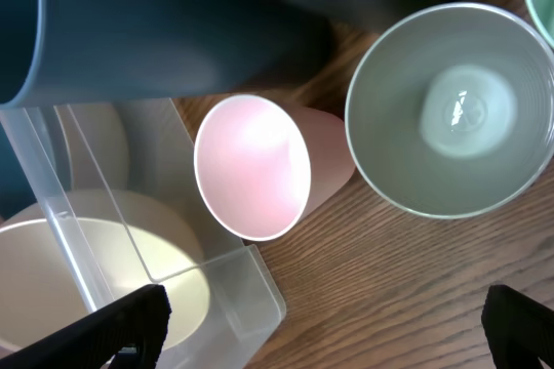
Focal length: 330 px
### What is the remaining forward travel for the fingers to reach the pink cup? Round it.
Estimated 14 cm.

### Before grasping the bowl at (454, 112), what lateral and vertical alignment move is needed? Round it.
Jog 8 cm right and 3 cm up.

### gripper to the pink cup: go left or go right?
Left for the pink cup.

### Is the bowl at (454, 112) still farther away than 22 cm along the line the tool tip is pointing? Answer yes or no.
No

